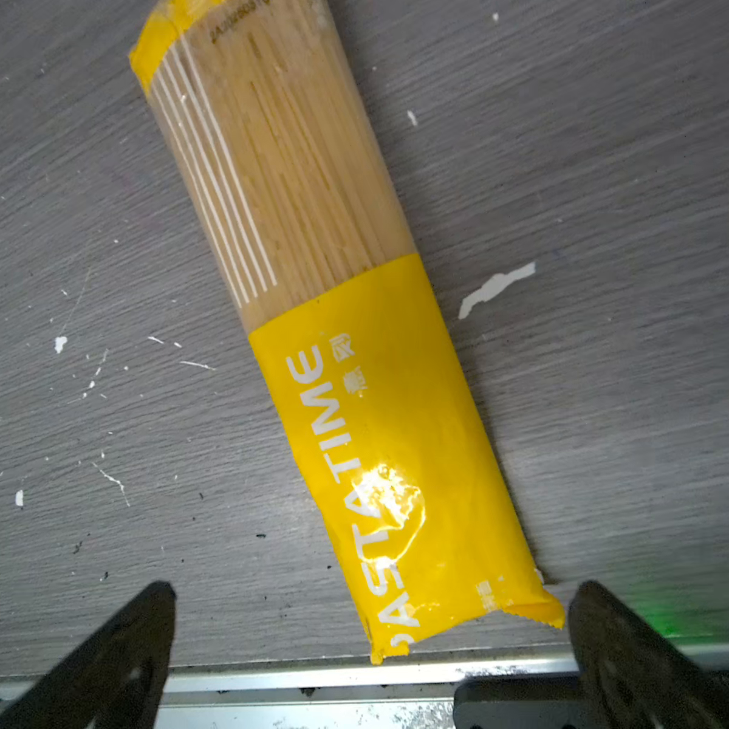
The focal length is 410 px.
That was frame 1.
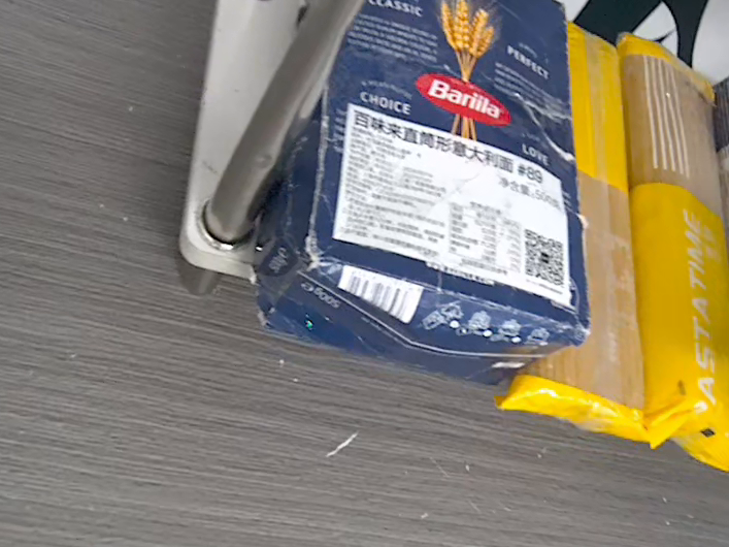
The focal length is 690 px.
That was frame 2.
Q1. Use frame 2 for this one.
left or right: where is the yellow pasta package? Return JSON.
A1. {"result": "right"}

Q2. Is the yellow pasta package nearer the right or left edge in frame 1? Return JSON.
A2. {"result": "left"}

